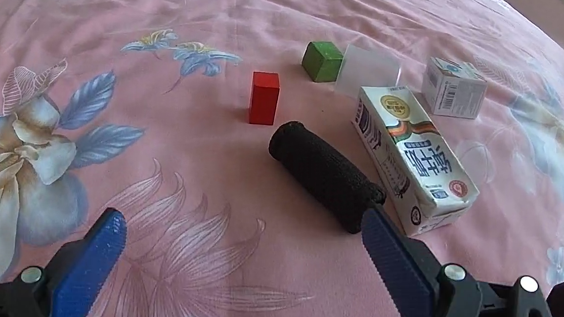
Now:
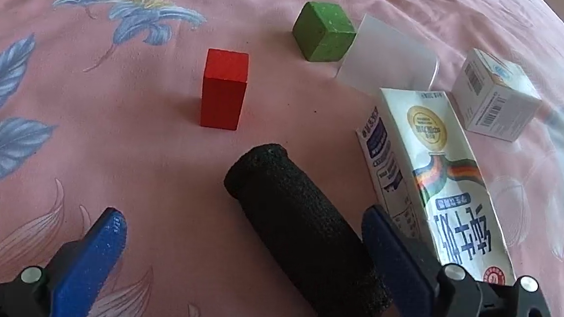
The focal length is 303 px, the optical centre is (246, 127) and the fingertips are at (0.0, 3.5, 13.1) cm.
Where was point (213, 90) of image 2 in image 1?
[259, 96]
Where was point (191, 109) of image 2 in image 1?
[242, 114]
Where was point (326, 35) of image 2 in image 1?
[324, 62]
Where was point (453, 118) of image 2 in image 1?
[413, 100]
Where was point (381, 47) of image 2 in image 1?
[363, 65]
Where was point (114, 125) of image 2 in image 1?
[190, 126]
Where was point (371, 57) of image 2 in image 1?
[356, 73]
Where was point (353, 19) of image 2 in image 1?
[342, 50]
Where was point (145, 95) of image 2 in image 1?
[209, 107]
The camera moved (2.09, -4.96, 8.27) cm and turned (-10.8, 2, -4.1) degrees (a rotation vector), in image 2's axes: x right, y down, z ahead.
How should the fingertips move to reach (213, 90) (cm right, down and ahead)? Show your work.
Same point in image 1: (259, 96)
Lens distortion: small
With the camera's turn undone = (259, 96) rotated by (10.8, -2, 4.1) degrees = (253, 37)
Disparity in y = 37 - 90 = -53 px
Pixels from centre = 37 - 127 = -90 px
Depth = (focal length * move down - pixels from centre * move ahead) / disparity = (303 * (-4.96) - (-90) * 8.27) / (-53) = (-1502.88 - (-744.3)) / (-53) = -758.58 / (-53) = 14.3 cm
Right of the camera = (x - centre x) * depth / focal length = (213 - 246) * 14.3 / 303 = -1.6 cm
Down from the camera = (y - centre y) * depth / focal length = (90 - 127) * 14.3 / 303 = -1.7 cm
Offset = (right, down, depth) - fingertips = (-1.6, -1.7, 14.3) - (0.0, 3.5, 13.1) = (-1.6, -5.2, 1.2) cm
Would closing now pinch that exact spot? no
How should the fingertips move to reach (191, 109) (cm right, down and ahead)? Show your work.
Same point in image 1: (242, 114)
Lens distortion: small
With the camera's turn undone = (242, 114) rotated by (10.8, -2, 4.1) degrees = (234, 55)
Disparity in y = 55 - 109 = -54 px
Pixels from centre = 55 - 127 = -72 px
Depth = (focal length * move down - pixels from centre * move ahead) / disparity = (303 * (-4.96) - (-72) * 8.27) / (-54) = (-1502.88 - (-595.44)) / (-54) = -907.44 / (-54) = 16.8 cm
Right of the camera = (x - centre x) * depth / focal length = (191 - 246) * 16.8 / 303 = -3.0 cm
Down from the camera = (y - centre y) * depth / focal length = (109 - 127) * 16.8 / 303 = -1.0 cm
Offset = (right, down, depth) - fingertips = (-3.0, -1.0, 16.8) - (0.0, 3.5, 13.1) = (-3.0, -4.5, 3.7) cm
Would closing now pinch that exact spot? no
